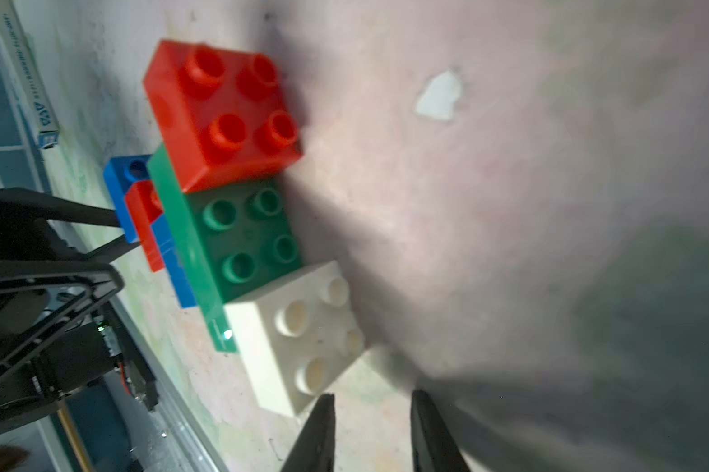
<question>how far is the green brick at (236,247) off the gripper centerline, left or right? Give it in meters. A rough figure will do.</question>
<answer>Maybe 0.04 m to the left.</answer>
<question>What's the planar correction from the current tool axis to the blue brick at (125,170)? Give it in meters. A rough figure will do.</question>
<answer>Move the gripper 0.11 m to the left and 0.05 m up.</answer>
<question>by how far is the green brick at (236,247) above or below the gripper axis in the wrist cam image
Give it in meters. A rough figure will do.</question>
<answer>0.04 m up relative to the gripper axis.</answer>
